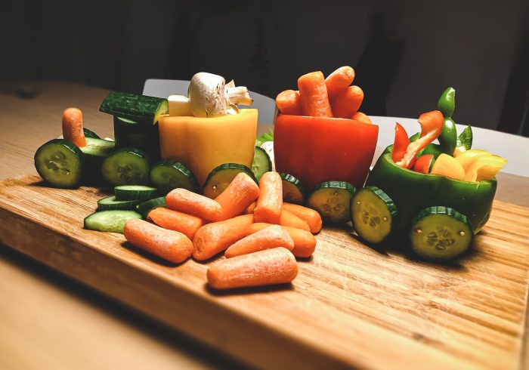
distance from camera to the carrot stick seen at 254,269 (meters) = 0.38
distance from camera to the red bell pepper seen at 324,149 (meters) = 0.49
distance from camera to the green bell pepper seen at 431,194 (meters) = 0.44
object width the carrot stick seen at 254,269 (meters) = 0.02
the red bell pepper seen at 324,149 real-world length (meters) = 0.08
